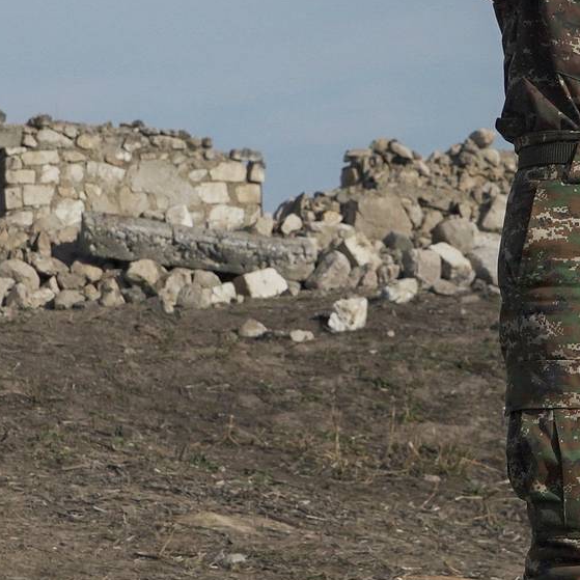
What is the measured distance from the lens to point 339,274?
11455mm

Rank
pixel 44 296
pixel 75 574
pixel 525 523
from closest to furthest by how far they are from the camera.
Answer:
pixel 75 574 < pixel 525 523 < pixel 44 296

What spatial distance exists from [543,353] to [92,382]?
20.6ft

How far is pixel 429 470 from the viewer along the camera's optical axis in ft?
26.2

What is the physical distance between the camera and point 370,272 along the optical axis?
11.6 meters

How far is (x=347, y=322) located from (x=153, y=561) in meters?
3.83

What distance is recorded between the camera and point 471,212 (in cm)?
1393

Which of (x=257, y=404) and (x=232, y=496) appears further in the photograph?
(x=257, y=404)

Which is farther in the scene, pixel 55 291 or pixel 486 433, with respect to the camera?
pixel 55 291

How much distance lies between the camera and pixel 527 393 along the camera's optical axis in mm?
2982

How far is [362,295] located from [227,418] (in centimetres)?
270

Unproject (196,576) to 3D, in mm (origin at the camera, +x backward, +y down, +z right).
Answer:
(-6233, 1079, -350)

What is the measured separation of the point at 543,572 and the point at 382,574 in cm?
354

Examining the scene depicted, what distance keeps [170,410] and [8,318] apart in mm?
2291

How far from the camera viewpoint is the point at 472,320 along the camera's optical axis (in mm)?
10059

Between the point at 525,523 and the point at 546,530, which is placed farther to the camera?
the point at 525,523

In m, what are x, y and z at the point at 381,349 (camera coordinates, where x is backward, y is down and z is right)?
(-9.49, 0.34, 0.53)

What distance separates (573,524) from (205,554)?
377cm

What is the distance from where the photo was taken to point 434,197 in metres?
14.4

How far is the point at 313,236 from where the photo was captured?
1302 cm

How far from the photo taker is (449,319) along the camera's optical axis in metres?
10.1

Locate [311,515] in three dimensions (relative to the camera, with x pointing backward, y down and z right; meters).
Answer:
(-7.26, 0.99, 0.10)

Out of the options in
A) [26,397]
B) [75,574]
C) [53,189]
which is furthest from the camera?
[53,189]
